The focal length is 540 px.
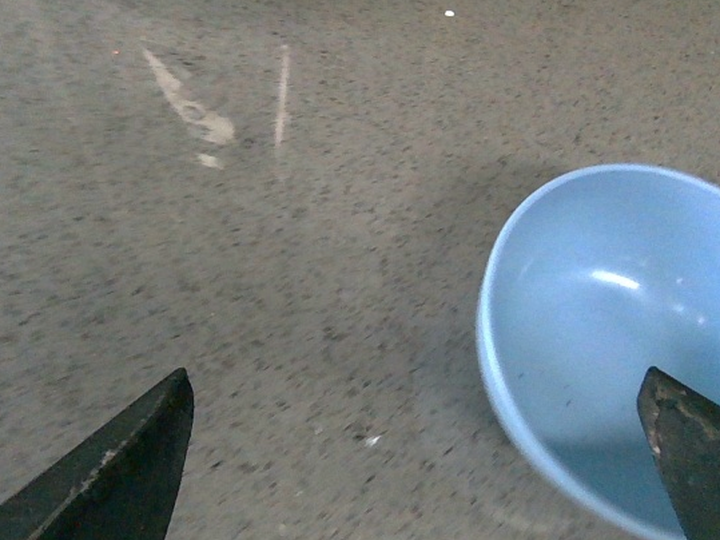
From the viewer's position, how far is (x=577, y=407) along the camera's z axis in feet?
0.705

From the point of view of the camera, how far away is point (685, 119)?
0.303 meters

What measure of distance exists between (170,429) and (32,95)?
0.777 ft

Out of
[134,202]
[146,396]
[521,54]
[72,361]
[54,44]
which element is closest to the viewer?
[146,396]

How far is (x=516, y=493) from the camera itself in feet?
0.661

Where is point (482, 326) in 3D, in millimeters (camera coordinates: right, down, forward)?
(39, 18, 170)

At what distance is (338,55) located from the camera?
0.291m

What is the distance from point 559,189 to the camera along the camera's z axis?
19.6 centimetres

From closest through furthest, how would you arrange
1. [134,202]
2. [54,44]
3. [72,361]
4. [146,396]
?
[146,396] → [72,361] → [134,202] → [54,44]

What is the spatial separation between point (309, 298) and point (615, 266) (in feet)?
0.437

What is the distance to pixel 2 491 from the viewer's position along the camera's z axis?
181 millimetres

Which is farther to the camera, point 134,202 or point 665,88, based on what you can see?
point 665,88

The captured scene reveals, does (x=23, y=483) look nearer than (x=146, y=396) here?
No

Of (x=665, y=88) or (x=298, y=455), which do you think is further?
(x=665, y=88)

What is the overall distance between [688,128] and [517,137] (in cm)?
10.5

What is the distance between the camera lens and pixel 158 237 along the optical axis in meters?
0.230

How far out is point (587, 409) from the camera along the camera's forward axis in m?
0.215

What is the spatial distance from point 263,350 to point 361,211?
3.11 inches

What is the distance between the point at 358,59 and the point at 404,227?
4.23 inches

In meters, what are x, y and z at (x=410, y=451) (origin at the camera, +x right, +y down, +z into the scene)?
(0.019, 0.069, 0.203)

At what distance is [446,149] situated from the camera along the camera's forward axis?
270mm

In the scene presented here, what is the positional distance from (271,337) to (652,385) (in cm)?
15.0

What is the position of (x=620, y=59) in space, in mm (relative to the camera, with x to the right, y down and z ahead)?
(156, -126, 319)
